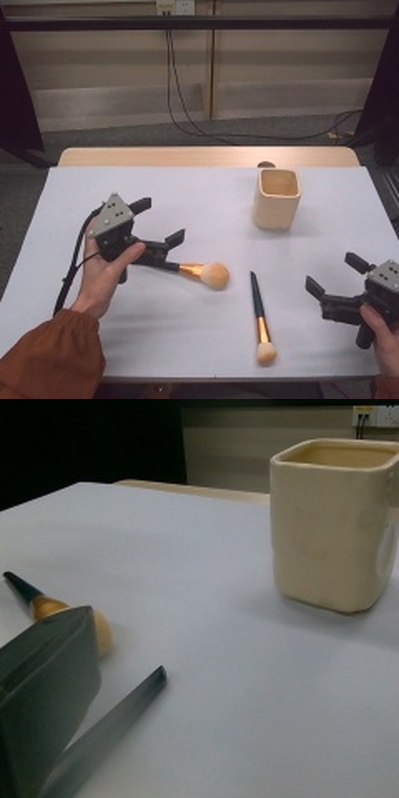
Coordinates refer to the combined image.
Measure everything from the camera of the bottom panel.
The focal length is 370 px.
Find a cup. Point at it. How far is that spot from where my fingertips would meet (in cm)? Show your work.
Where the fingertips would meet: at (271, 615), depth ≈ 11.2 cm
Cup: at (337, 520), depth ≈ 23.4 cm
Ahead = object depth - fingertip depth = 23.4 - 11.2 = 12.2 cm
Right of the fingertips ≈ 5.1 cm
Down from the fingertips ≈ -5.3 cm
Straight-line distance = √(ahead² + right² + down²) = √(12.2² + 5.1² + (-5.3)²) = 14.2 cm
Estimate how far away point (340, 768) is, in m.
0.17
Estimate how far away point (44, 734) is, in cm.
6.7
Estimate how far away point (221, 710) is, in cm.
21.0
